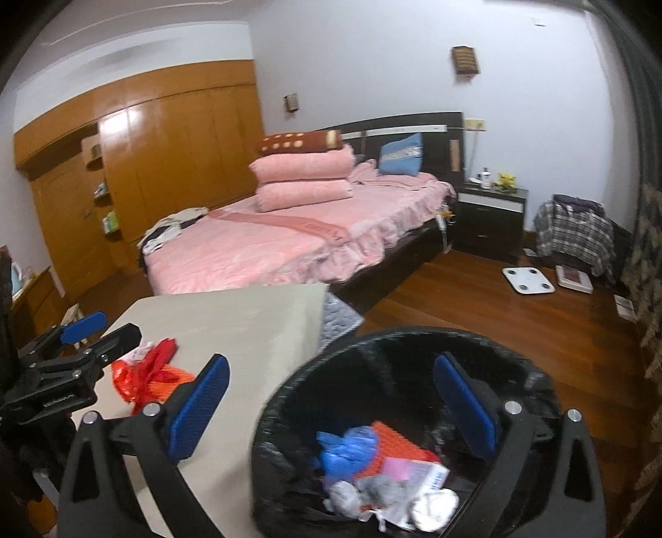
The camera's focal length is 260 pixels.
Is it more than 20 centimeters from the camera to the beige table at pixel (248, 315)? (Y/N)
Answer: Y.
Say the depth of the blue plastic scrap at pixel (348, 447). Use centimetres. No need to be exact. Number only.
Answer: 29
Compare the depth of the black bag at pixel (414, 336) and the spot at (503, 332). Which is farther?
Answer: spot at (503, 332)
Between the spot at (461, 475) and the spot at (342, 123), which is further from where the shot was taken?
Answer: spot at (342, 123)
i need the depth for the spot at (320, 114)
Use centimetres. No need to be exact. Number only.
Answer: 244
